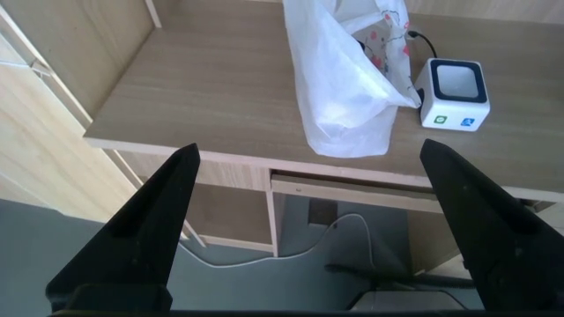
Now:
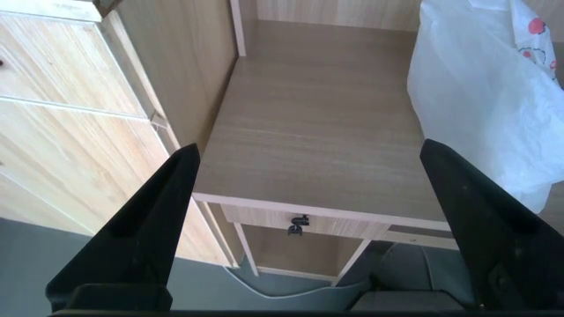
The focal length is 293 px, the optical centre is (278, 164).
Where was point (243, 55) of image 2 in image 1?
[159, 26]
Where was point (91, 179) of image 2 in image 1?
[14, 136]
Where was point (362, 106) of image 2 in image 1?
[255, 68]
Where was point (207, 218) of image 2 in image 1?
[129, 177]
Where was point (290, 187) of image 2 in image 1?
[169, 133]
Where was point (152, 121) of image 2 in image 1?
[32, 68]
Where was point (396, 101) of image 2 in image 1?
[287, 65]
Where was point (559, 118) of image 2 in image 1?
[343, 52]
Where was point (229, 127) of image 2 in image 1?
[130, 85]
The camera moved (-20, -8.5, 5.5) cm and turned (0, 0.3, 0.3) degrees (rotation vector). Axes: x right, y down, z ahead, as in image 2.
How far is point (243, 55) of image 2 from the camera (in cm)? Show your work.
Same point in image 1: (159, 26)
Lens distortion: small
With the camera's turn undone = (159, 26) rotated by (0, -0.3, -0.3) degrees = (156, 26)
Shift in x = 156 - 243 = -87 px
Pixels from centre = 156 - 278 = -122 px
Depth = (focal length * move right - pixels from centre * move ahead) / shift = (293 * (-20) - (-122) * 5.5) / (-87) = (-5860 - (-671)) / (-87) = -5189 / (-87) = 59.6 cm
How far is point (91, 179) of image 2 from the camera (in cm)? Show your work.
Same point in image 1: (14, 136)
Lens distortion: small
With the camera's turn undone = (14, 136) rotated by (0, -0.3, -0.3) degrees = (11, 137)
Shift in x = 11 - 91 = -80 px
Pixels from centre = 11 - 278 = -267 px
Depth = (focal length * move right - pixels from centre * move ahead) / shift = (293 * (-20) - (-267) * 5.5) / (-80) = (-5860 - (-1468.5)) / (-80) = -4391.5 / (-80) = 54.9 cm
